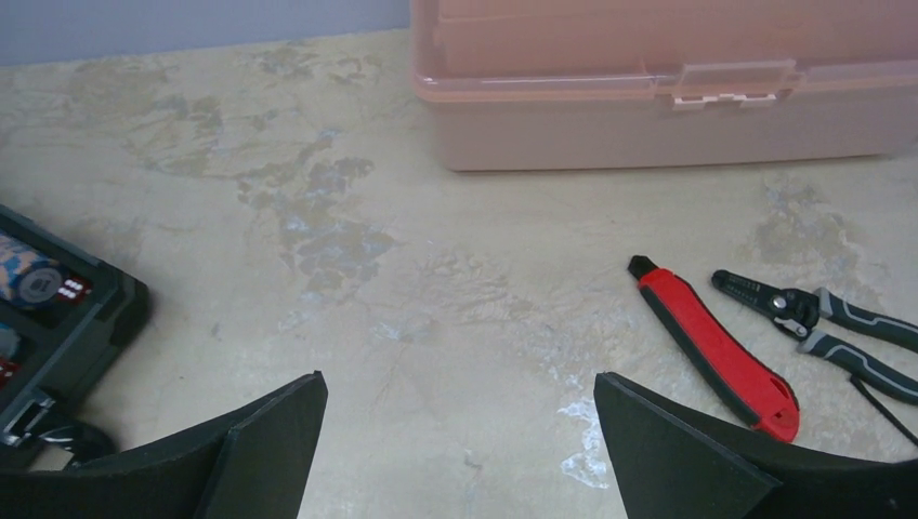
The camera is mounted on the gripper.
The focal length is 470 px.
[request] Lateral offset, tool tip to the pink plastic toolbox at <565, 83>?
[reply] Right 7.1 cm.
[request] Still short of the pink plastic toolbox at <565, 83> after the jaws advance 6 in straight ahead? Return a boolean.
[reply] True
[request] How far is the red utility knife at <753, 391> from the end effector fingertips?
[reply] About 26.4 cm.
